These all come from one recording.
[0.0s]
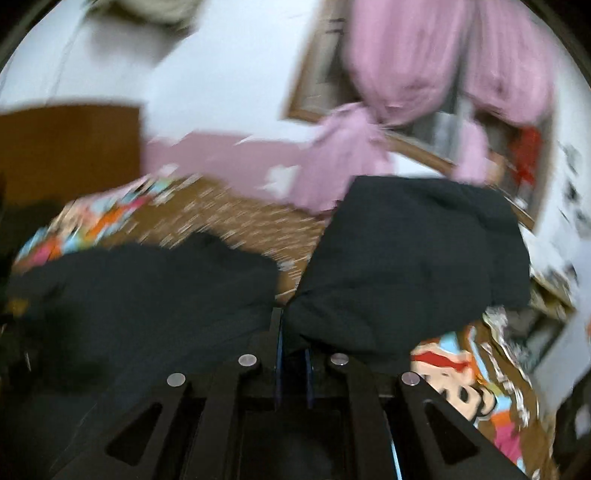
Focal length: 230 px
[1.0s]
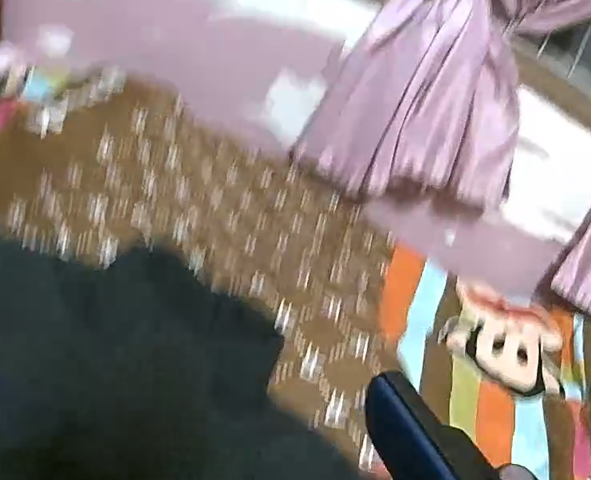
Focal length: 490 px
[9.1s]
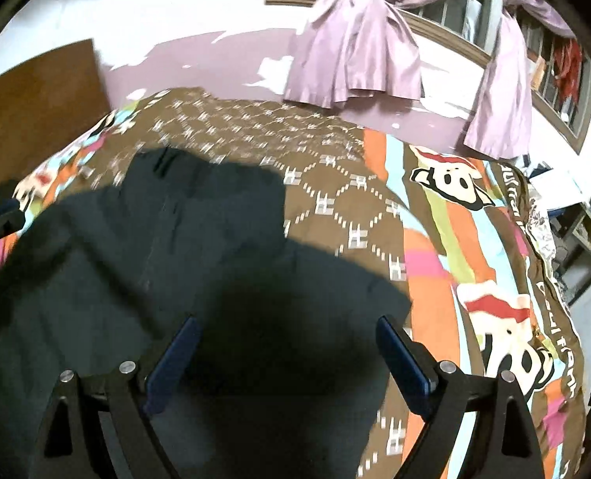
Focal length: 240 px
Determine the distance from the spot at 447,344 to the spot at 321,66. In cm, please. 86.2
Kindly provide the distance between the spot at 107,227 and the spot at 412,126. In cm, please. 103.0
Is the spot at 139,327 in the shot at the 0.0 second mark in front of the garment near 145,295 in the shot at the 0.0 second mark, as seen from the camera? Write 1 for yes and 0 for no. 1
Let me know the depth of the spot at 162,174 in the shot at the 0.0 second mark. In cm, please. 117.9
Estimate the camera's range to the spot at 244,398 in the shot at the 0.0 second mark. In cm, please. 5.8
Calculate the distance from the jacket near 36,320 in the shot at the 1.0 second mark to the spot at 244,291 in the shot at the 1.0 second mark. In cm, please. 29.3
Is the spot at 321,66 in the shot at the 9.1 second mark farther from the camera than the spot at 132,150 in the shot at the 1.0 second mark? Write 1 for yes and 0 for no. 0
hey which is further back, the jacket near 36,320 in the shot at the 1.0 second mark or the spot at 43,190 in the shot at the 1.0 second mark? spot at 43,190 in the shot at the 1.0 second mark
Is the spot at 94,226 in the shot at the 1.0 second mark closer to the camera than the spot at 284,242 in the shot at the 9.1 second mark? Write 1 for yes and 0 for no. 0
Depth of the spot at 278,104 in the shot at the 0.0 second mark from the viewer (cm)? 98.7
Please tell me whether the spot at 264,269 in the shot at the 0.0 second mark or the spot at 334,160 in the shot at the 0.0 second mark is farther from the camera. spot at 334,160 in the shot at the 0.0 second mark
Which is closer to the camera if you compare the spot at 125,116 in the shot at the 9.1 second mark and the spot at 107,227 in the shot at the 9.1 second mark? spot at 107,227 in the shot at the 9.1 second mark
